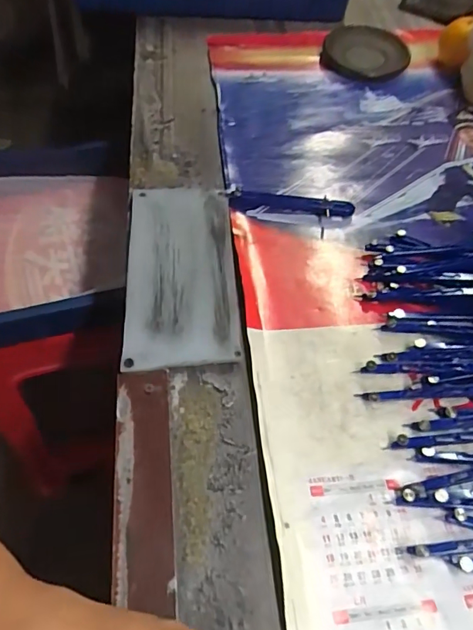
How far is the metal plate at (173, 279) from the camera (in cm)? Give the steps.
Endpoints: (181, 188), (180, 367)
Actual size ≈ 15.8 cm
Size in pixels = √((181 - 180)² + (367 - 188)²) = 179 px
Focal length ≈ 460 px
Depth = focal length · actual size / size in pixels = 460 · 15.8 / 179 = 40.6 cm
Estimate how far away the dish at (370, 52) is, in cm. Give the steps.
Endpoints: (321, 49), (410, 58)
Actual size ≈ 12.0 cm
Size in pixels = √((410 - 321)² + (58 - 49)²) = 89 px
Depth = focal length · actual size / size in pixels = 460 · 12.0 / 89 = 62.0 cm
